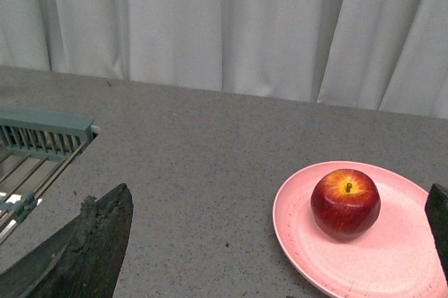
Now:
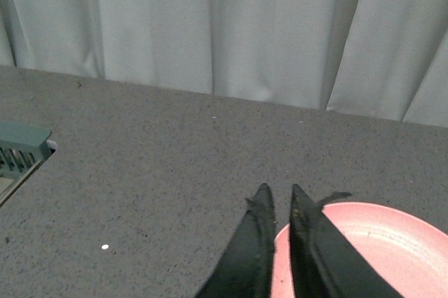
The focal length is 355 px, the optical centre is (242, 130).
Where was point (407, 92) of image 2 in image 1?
[381, 85]
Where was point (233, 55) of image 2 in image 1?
[240, 58]
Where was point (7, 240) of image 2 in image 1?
[75, 193]
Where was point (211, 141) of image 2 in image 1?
[225, 125]
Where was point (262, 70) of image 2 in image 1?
[264, 70]
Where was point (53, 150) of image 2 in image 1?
[96, 134]
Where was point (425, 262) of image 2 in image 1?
[394, 201]
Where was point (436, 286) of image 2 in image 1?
[401, 216]
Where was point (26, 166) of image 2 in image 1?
[70, 150]
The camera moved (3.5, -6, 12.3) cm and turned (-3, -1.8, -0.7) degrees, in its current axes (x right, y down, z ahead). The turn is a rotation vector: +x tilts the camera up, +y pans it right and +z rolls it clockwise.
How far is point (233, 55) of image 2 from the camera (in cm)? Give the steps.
In image 1: (240, 58)
Lens distortion: small
Corrected for the turn = (240, 58) rotated by (3, 1.8, 0.7) degrees = (252, 38)
Disparity in x = 252 - 233 = 19 px
Pixels from centre = 252 - 242 = 10 px
Depth = (focal length * move right - pixels from centre * move ahead) / disparity = (355 * 3.5 - 10 * 12.3) / 19 = (1242.5 - 123) / 19 = 1119.5 / 19 = 58.9 cm
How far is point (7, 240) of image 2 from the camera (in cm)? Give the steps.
In image 1: (75, 193)
Lens distortion: small
Corrected for the turn = (75, 193) rotated by (3, 1.8, 0.7) degrees = (89, 171)
Disparity in x = 89 - 7 = 82 px
Pixels from centre = 89 - 242 = -153 px
Depth = (focal length * move right - pixels from centre * move ahead) / disparity = (355 * 3.5 - (-153) * 12.3) / 82 = (1242.5 - (-1881.9)) / 82 = 3124.4 / 82 = 38.1 cm
